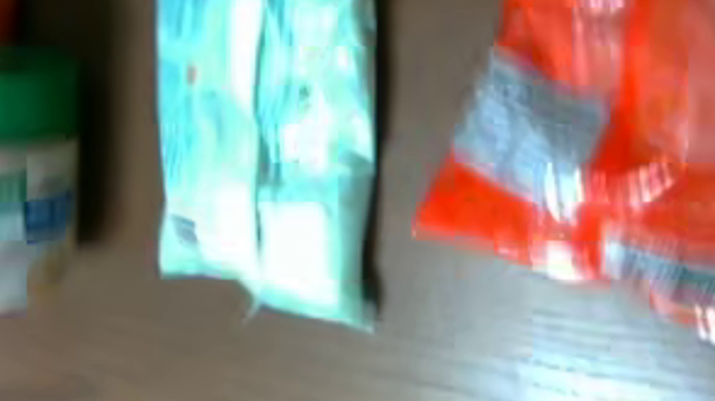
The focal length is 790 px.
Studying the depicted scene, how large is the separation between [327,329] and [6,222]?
111 mm

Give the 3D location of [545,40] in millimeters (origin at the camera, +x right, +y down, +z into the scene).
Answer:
(46, -39, 187)

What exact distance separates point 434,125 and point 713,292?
9.6 centimetres

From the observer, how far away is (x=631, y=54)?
172mm

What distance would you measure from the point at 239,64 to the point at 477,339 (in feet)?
0.372

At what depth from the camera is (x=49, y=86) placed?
0.273 meters

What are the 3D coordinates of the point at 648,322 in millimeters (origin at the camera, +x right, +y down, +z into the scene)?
(85, 36, 224)

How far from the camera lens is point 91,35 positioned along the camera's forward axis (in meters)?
0.300

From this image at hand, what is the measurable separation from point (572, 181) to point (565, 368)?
0.257 feet

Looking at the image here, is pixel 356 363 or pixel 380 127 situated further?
pixel 356 363

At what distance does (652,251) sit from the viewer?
0.609 feet

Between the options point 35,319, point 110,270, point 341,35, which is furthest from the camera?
point 35,319

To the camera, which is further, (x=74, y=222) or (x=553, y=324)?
(x=74, y=222)

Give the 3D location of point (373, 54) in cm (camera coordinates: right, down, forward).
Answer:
(0.5, -4.3, 23.4)

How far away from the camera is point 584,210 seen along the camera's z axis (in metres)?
0.188

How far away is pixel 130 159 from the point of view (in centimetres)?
30.5

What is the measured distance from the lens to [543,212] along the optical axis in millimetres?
195

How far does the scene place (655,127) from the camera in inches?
6.82

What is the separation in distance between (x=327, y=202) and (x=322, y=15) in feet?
0.186

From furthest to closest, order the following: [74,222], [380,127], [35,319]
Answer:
[35,319]
[74,222]
[380,127]

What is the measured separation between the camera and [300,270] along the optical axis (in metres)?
0.252

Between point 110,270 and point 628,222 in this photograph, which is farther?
point 110,270

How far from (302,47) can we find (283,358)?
0.119 m
